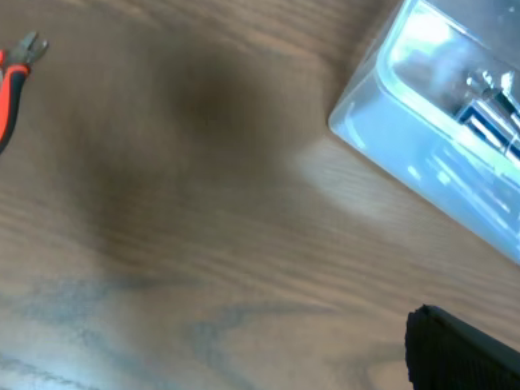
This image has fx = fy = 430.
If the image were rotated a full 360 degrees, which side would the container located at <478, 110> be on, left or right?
Right.
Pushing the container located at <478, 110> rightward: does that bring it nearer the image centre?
No.
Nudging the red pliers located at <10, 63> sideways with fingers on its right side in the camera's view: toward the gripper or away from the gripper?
Away from the gripper.
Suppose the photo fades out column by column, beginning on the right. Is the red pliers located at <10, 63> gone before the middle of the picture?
No.
